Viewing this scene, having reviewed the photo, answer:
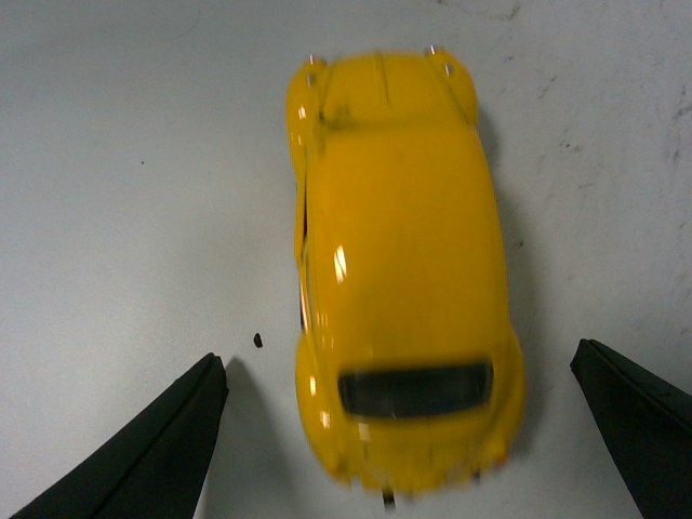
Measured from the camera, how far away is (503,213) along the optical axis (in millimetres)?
115

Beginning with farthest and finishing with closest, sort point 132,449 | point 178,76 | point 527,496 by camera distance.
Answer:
point 178,76 → point 527,496 → point 132,449

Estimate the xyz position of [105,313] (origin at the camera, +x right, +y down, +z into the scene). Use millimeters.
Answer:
(-60, 12, 107)

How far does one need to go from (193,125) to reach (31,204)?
0.048 metres

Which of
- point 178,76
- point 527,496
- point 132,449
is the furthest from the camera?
point 178,76

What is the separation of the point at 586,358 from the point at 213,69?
0.402ft

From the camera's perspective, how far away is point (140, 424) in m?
0.074

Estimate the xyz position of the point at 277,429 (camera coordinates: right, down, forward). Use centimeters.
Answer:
(-1.6, 3.8, 9.8)

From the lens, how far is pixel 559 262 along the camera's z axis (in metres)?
0.110

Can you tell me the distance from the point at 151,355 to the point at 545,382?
95mm

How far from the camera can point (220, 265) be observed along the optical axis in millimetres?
108

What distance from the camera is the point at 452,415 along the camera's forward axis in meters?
0.073

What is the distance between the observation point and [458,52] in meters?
0.129

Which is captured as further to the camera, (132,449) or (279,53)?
(279,53)

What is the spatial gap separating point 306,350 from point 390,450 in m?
0.023

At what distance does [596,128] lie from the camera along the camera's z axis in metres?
0.121

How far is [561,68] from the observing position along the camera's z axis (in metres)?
0.127

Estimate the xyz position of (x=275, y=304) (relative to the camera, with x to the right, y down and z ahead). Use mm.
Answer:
(-17, 10, 105)

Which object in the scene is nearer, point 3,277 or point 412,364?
point 412,364

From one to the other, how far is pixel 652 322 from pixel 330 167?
88mm

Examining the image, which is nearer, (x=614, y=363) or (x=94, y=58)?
(x=614, y=363)

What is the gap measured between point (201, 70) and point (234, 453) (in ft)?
0.340

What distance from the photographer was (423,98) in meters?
0.089
